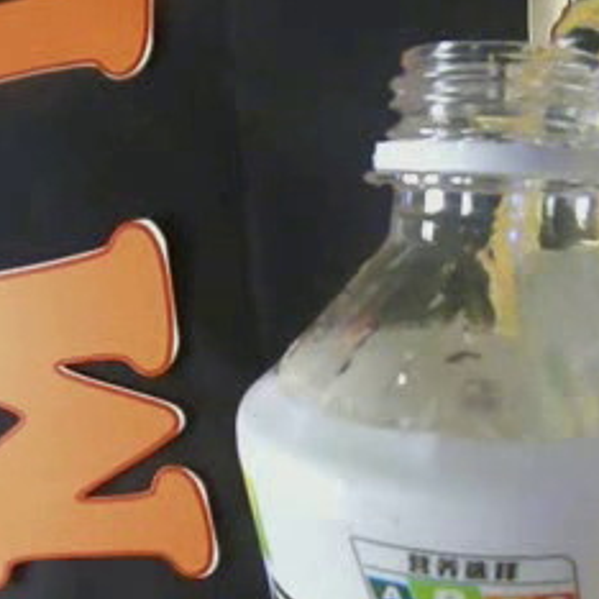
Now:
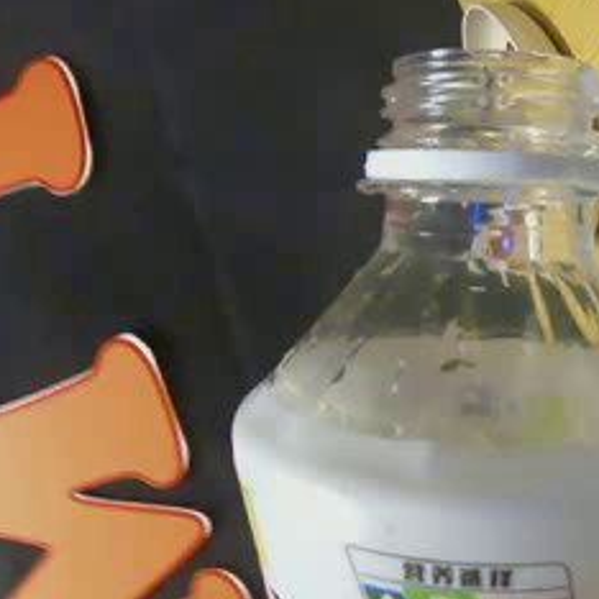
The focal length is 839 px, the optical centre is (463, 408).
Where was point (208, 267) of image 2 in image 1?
[237, 167]
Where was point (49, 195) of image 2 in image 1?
[102, 77]
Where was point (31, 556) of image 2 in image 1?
[4, 422]
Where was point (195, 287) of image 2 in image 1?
[221, 187]
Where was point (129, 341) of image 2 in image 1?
[145, 226]
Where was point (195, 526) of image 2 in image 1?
[171, 419]
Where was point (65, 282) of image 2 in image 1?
[97, 162]
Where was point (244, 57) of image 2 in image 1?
out of view
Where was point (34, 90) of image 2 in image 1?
out of view
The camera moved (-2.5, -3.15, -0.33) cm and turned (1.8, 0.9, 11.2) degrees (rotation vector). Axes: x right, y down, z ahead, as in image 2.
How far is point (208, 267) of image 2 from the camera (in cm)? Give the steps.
In image 1: (237, 167)
Lens distortion: too large to triangulate
Depth: about 65.3 cm
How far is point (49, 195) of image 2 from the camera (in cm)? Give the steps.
In image 1: (102, 77)
Lens distortion: too large to triangulate
Depth: about 64.6 cm
